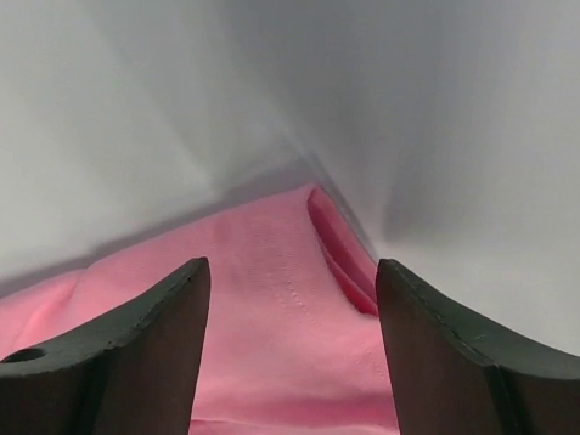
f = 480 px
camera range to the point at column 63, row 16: 120mm.
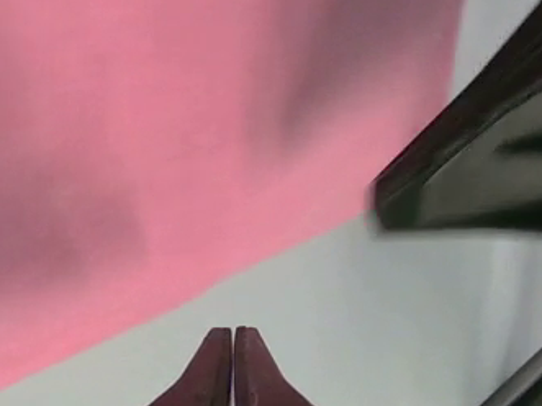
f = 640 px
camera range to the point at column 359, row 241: 303mm.
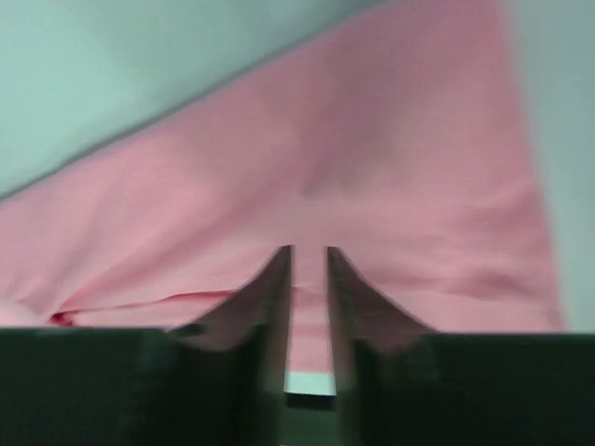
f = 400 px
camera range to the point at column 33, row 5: 173mm.
